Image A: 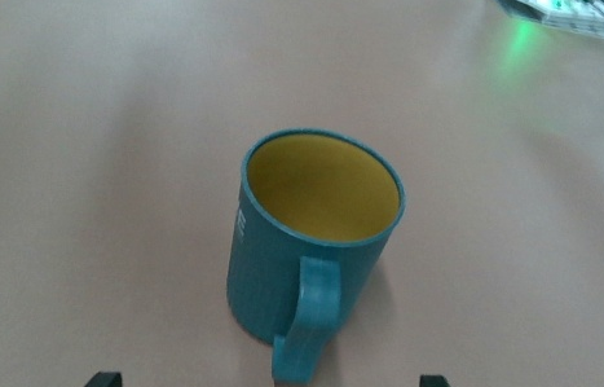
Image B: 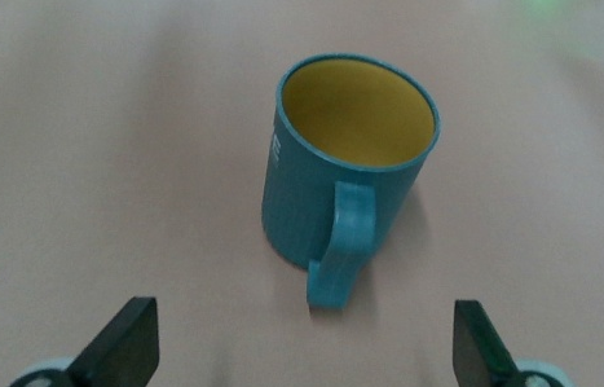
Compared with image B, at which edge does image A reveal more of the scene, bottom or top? Top.
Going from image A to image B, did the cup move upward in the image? Yes.
